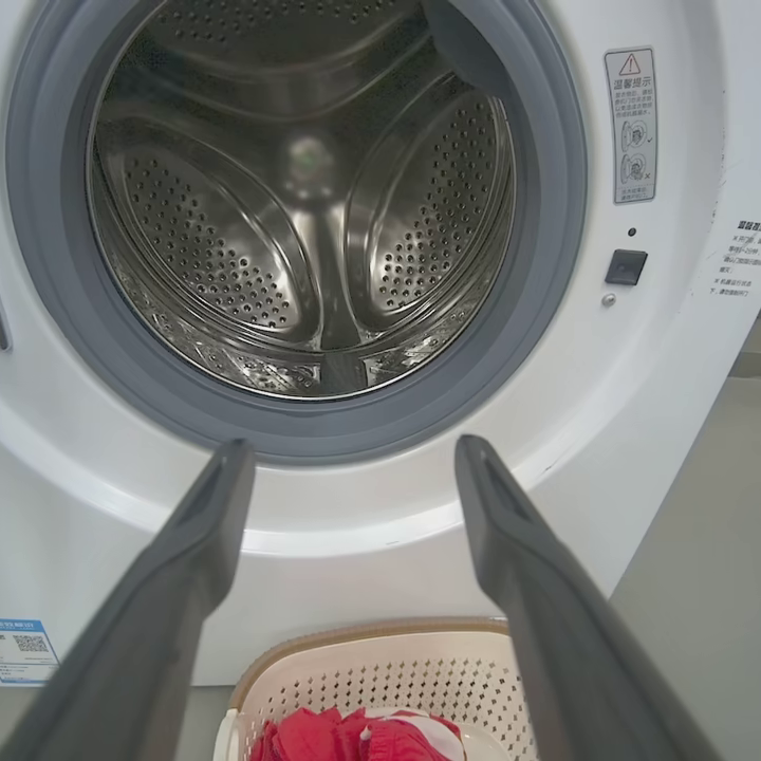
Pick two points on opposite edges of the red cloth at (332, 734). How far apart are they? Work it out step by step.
True size ≈ 13.3 cm
Opposite edges: (263, 734), (422, 734)
Apparent size = 422 − 263 = 159 px
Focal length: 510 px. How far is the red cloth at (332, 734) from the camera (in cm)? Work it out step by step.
Distance = focal length × true size ÷ apparent size = 510 × 13.3 ÷ 159 = 42.7 cm
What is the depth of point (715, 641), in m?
0.608
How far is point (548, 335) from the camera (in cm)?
35.7
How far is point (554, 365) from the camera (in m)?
0.368
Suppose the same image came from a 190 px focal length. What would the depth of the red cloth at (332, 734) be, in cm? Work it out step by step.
Distance = focal length × true size ÷ apparent size = 190 × 13.3 ÷ 159 = 15.9 cm
